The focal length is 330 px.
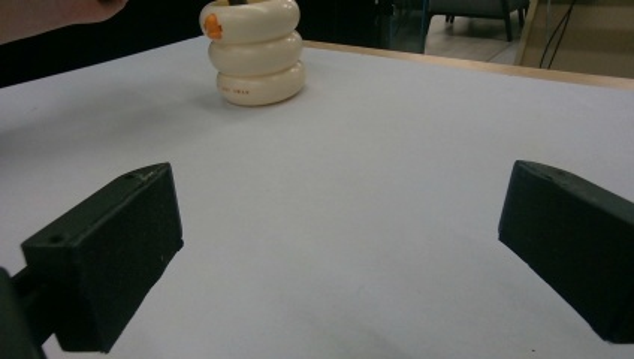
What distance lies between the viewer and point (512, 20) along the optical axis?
3193mm

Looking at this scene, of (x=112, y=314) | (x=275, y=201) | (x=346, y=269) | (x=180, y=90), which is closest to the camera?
(x=112, y=314)

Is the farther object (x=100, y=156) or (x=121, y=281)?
(x=100, y=156)

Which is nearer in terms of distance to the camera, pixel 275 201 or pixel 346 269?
pixel 346 269

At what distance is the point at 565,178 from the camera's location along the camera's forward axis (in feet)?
0.250

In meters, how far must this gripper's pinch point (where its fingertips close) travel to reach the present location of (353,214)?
0.094

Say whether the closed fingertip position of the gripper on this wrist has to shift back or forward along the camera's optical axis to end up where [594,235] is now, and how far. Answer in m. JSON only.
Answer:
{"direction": "back", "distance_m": 0.046}

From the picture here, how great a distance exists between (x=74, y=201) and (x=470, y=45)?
132.03 inches

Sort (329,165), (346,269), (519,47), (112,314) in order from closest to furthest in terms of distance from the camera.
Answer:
(112,314), (346,269), (329,165), (519,47)

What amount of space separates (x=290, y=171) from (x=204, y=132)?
0.394 ft

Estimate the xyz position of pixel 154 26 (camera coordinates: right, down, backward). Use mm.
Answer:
(-418, -396, -835)

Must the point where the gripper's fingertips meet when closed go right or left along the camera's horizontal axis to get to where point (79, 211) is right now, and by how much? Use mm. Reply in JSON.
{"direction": "left", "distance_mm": 55}

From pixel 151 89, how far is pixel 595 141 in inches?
19.07

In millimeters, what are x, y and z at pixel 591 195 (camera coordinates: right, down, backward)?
(59, 3, -69)

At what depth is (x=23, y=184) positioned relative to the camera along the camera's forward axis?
26.8cm

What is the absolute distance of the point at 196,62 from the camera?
532mm

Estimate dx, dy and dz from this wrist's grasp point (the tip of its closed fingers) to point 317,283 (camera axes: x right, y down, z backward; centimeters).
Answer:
(-0.8, 4.6, -5.3)

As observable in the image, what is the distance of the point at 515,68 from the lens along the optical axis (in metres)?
0.442

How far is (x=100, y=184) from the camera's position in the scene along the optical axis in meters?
0.256

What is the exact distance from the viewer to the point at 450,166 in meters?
0.236

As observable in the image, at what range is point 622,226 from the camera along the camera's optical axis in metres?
0.061

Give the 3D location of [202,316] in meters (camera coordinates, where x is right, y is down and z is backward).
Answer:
(-0.055, 0.066, -0.155)

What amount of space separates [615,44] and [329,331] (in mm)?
1543

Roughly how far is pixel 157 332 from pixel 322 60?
1.376 ft

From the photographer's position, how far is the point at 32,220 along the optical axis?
0.746ft

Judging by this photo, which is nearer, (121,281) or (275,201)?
(121,281)

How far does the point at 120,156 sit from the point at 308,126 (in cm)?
17.4
